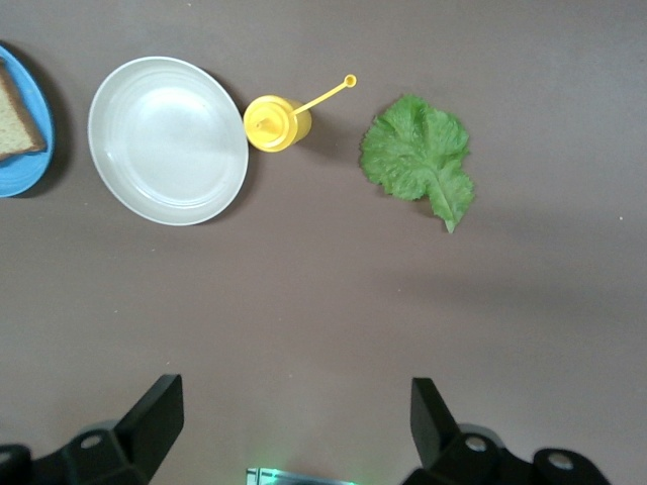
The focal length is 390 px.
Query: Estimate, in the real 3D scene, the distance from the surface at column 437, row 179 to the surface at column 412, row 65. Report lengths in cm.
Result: Approx. 13.2 centimeters
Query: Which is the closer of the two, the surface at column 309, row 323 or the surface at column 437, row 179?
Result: The surface at column 437, row 179
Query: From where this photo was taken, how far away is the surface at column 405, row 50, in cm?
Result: Approx. 43.5 centimeters
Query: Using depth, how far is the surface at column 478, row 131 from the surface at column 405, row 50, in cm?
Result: Approx. 12.6 centimeters
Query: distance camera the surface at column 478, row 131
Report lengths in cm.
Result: Approx. 45.6 centimeters
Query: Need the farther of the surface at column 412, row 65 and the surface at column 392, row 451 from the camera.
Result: The surface at column 392, row 451
